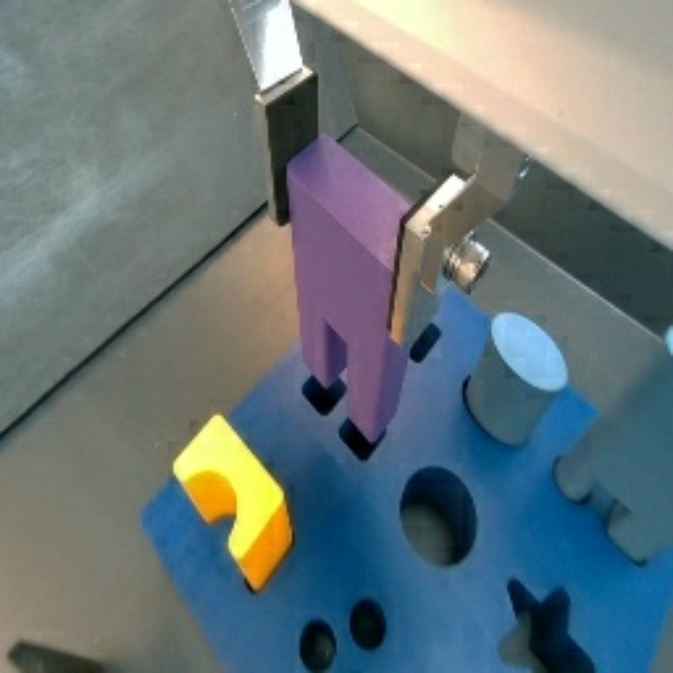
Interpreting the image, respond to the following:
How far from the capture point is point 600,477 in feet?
0.686

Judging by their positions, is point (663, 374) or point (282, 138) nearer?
point (282, 138)

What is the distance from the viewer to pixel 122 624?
250 mm

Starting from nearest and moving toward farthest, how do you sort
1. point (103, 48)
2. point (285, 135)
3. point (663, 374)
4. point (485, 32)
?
point (485, 32)
point (285, 135)
point (663, 374)
point (103, 48)

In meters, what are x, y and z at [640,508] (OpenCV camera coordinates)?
(0.153, 0.064, 0.200)

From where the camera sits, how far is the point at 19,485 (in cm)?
28.7

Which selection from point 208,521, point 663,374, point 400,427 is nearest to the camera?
point 663,374

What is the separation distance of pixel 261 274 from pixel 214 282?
0.139ft

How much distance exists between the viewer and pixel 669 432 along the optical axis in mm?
171

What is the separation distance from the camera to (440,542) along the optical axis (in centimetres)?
26.3

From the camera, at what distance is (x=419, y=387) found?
10.40 inches

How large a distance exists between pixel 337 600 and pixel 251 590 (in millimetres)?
46

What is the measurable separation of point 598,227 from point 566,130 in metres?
0.340

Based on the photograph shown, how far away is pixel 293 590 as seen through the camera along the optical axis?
213 mm

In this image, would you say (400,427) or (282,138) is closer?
(282,138)

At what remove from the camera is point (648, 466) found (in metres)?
0.186

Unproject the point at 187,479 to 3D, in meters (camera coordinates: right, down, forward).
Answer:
(-0.065, 0.050, 0.189)

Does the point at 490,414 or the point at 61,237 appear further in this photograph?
the point at 61,237

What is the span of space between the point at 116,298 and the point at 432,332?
0.255 metres

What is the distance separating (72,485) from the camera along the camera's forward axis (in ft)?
0.943

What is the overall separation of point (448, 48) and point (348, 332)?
0.097 m

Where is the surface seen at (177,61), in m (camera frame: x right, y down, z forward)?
(-0.137, -0.186, 0.368)

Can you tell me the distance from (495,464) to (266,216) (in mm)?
270
